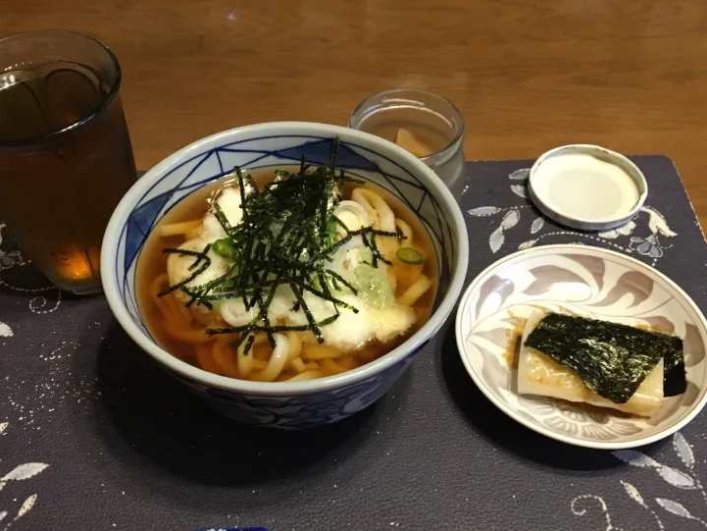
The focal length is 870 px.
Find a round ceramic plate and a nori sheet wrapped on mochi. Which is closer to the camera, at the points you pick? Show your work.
Round ceramic plate: at (580, 297), depth ≈ 47.8 cm
Nori sheet wrapped on mochi: at (610, 354), depth ≈ 42.3 cm
Depths: 42.3 < 47.8
Closer: nori sheet wrapped on mochi
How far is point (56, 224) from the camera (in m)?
0.442
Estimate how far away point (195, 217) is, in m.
0.435
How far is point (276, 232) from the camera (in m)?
0.410
